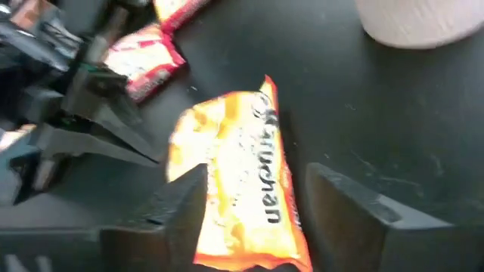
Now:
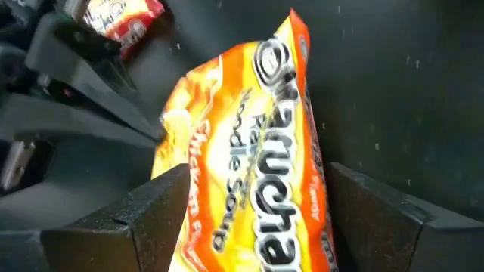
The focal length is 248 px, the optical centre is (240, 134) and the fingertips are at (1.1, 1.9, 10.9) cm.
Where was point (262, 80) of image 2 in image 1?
[255, 114]
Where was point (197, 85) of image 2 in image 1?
[203, 115]
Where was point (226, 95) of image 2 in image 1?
[229, 122]
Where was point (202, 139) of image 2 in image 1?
[213, 149]
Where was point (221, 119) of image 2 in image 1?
[226, 137]
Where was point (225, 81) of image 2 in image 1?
[227, 114]
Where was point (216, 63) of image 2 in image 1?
[217, 101]
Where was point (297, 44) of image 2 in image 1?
[274, 96]
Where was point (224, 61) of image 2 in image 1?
[225, 101]
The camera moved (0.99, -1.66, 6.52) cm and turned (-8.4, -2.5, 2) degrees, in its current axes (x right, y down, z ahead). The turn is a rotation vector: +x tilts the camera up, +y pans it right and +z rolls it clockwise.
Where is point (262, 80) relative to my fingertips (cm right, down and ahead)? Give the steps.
Same point in image 1: (255, 114)
Lens distortion: small
With the camera's turn undone = (255, 114) rotated by (8.4, 2.5, -2) degrees = (265, 76)
Disparity in y = 76 - 80 = -4 px, too small to triangulate
Depth ≈ 11.1 cm
Right of the camera = (x - centre x) · depth / focal length = (262 - 240) · 11.1 / 248 = 1.0 cm
Down from the camera = (y - centre y) · depth / focal length = (80 - 134) · 11.1 / 248 = -2.4 cm
Offset = (right, down, depth) - fingertips = (1.0, -2.4, 11.1) - (1.1, 1.9, 10.9) = (-0.1, -4.3, 0.2) cm
If I closed now, would that point be between the fingertips? no
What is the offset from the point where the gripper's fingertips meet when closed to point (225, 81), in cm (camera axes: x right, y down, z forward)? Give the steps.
Same point in image 1: (227, 114)
Lens distortion: small, but there's too little parallax to triangulate reliably
Depth ≈ 12.8 cm
Right of the camera = (x - centre x) · depth / focal length = (225 - 240) · 12.8 / 248 = -0.8 cm
Down from the camera = (y - centre y) · depth / focal length = (81 - 134) · 12.8 / 248 = -2.7 cm
Offset = (right, down, depth) - fingertips = (-0.8, -2.7, 12.8) - (1.1, 1.9, 10.9) = (-1.9, -4.6, 1.9) cm
If I closed now, would that point be between the fingertips? no
